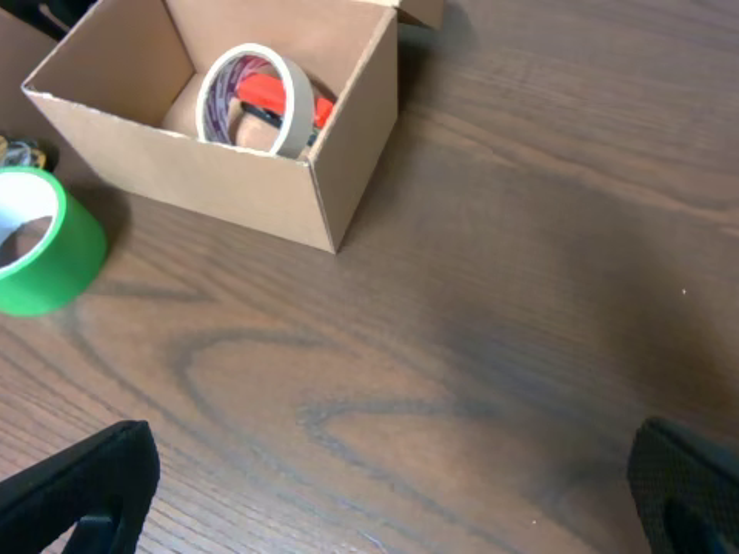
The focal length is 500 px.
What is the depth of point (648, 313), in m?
0.32
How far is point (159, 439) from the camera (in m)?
0.30
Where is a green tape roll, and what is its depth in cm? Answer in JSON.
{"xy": [13, 194], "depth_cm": 34.3}
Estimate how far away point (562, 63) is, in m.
0.43
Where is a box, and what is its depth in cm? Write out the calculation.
Pixel: (111, 86)
Edge pixels: (71, 32), (390, 127)
Size in pixels = √((390 - 71)² + (127 - 32)²) = 333 px
Physical size ≈ 21.6 cm
Depth = focal length · physical size / size in pixels = 500 · 21.6 / 333 = 32.4 cm
